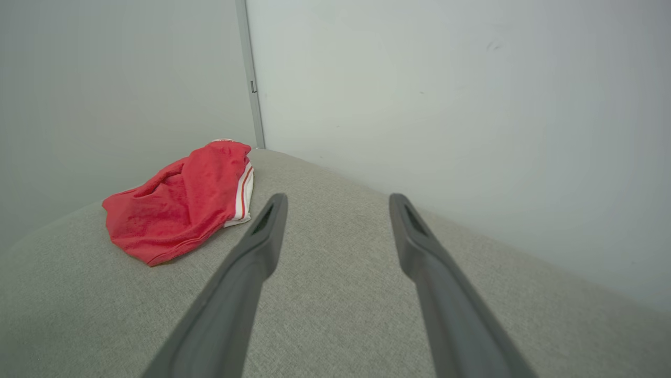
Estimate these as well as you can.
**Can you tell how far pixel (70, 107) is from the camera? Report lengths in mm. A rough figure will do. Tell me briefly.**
Somewhere near 509 mm.

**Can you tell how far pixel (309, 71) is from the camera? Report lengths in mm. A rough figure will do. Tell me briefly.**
Somewhere near 678 mm.

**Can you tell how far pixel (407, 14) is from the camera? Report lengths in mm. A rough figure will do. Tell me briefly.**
Somewhere near 477 mm.

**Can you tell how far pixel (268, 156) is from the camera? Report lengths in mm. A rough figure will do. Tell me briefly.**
Somewhere near 608 mm.

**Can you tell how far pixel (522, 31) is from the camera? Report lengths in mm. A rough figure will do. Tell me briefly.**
Somewhere near 379 mm.

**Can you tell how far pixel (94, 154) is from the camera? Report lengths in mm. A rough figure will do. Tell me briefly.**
Somewhere near 569 mm.

